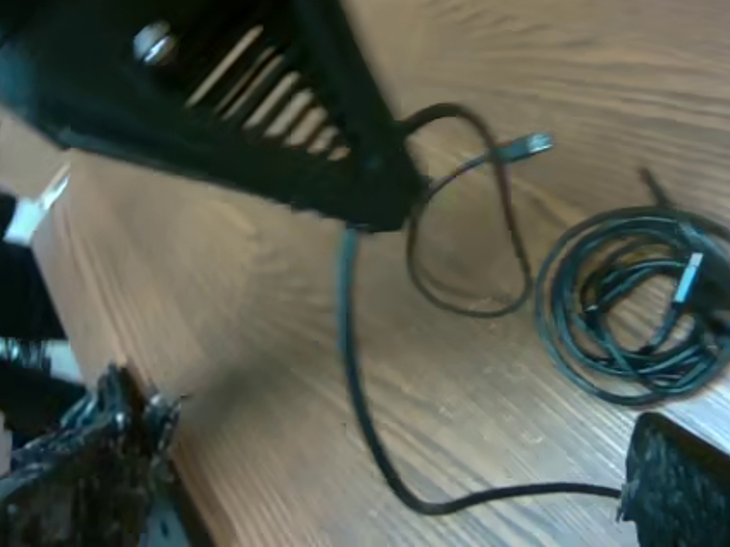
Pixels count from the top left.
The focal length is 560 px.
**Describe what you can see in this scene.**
A wooden tabletop with visible grain is seen at a tilted angle, with dark cables lying on it. A black slotted part reaches in from the top left, and other dark objects are partly visible at the left and bottom right edges. The picture is somewhat blurry.

**How much further along its pointing direction must the tool tip go to reach the level of the coil at (x=658, y=307)?**
20.4 centimetres

**Sideways move to line up with the coil at (x=658, y=307), please.**
15.0 centimetres right

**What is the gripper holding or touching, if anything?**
I can't tell for sure, but dark cables run from the end of the black slotted part at the top, which may be part of the gripper or something it holds.

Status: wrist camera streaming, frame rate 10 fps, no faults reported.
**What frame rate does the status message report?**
The status message reports a frame rate of 10 fps.

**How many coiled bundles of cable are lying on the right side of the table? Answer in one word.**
One

